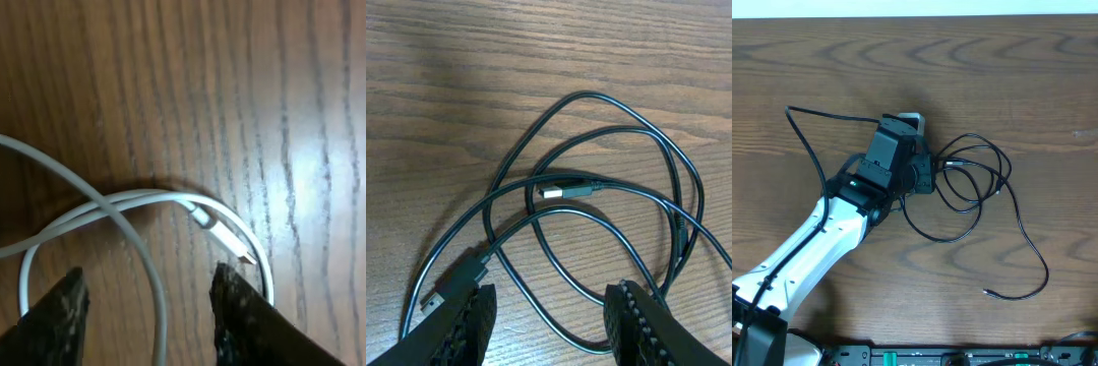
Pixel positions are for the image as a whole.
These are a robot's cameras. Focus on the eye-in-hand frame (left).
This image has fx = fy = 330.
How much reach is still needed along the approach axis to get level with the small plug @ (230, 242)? 1.4 inches.
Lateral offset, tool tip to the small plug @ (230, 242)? 1.3 inches right.
